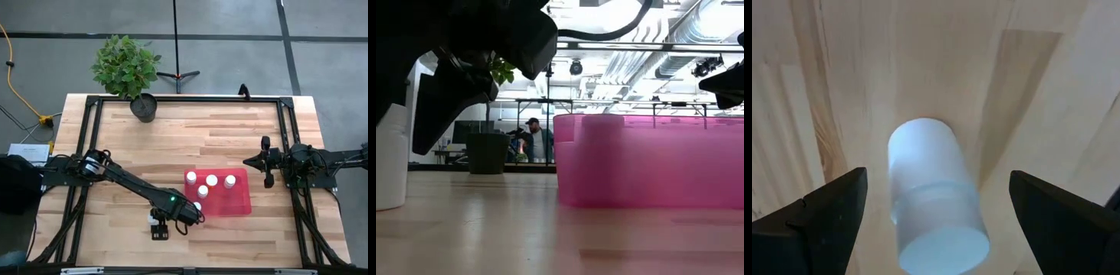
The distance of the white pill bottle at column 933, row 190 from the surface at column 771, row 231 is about 6.2 cm.
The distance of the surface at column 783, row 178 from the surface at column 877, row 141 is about 6.7 cm.
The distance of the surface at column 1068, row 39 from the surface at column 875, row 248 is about 21.4 cm.
